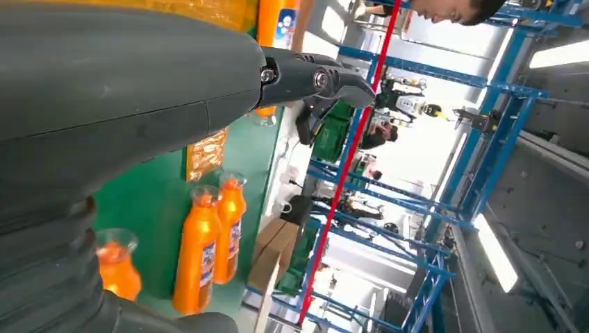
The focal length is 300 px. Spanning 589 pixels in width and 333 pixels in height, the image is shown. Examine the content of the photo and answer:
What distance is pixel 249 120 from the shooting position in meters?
0.726
